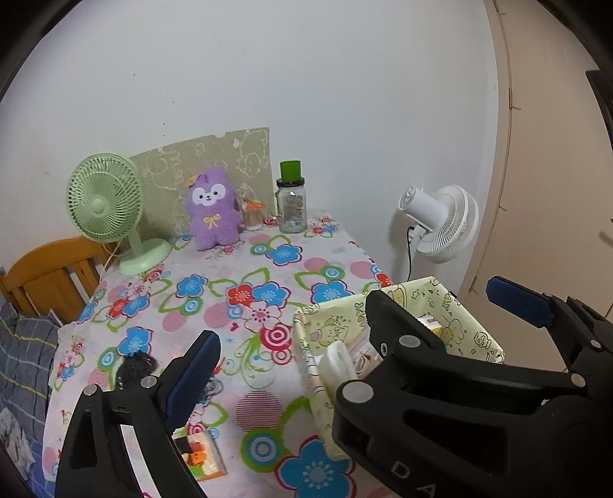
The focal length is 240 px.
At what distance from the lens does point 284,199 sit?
1.863 ft

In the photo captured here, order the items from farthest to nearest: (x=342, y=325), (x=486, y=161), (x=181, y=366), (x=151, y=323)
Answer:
(x=486, y=161), (x=151, y=323), (x=342, y=325), (x=181, y=366)

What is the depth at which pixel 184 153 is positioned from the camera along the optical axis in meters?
0.544

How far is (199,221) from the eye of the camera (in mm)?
546

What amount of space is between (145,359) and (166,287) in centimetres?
21.1

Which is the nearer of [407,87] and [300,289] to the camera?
[300,289]

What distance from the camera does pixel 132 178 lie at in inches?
14.51

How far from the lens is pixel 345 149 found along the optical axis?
2.211ft

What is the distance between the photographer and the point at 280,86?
515 millimetres

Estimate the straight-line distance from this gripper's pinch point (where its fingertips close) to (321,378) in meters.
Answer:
0.079

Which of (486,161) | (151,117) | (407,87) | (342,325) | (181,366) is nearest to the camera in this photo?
(181,366)

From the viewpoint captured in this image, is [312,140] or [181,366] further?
[312,140]

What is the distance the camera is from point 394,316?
86 millimetres

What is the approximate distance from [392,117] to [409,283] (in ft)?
2.156

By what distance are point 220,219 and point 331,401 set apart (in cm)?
50.8

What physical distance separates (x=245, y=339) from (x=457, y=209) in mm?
706

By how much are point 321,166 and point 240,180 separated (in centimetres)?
25.3

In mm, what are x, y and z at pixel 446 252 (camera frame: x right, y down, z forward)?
(438, -48, 659)

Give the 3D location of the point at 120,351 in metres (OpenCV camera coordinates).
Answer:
(-0.331, 0.147, 0.297)

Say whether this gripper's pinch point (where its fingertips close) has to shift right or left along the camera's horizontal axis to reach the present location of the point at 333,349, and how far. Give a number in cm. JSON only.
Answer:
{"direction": "right", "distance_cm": 2.2}

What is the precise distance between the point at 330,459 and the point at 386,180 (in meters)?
0.818

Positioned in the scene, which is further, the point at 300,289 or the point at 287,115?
the point at 287,115

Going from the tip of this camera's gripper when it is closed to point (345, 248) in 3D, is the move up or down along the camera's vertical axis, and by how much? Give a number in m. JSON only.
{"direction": "up", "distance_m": 0.080}

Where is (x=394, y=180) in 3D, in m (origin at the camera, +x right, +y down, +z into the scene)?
(0.311, -0.317, 0.780)

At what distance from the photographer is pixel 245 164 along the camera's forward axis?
619 millimetres

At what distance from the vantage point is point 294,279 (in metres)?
0.459

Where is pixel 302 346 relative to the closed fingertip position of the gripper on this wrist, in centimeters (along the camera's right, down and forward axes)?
(-0.6, 3.9, 8.1)
